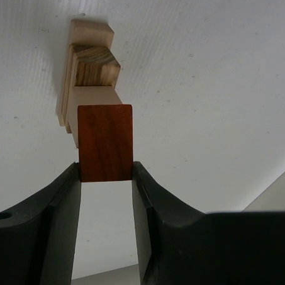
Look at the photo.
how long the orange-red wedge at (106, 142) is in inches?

Approx. 1.6 inches

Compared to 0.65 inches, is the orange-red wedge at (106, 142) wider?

Yes

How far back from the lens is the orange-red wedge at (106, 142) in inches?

Approx. 5.3 inches

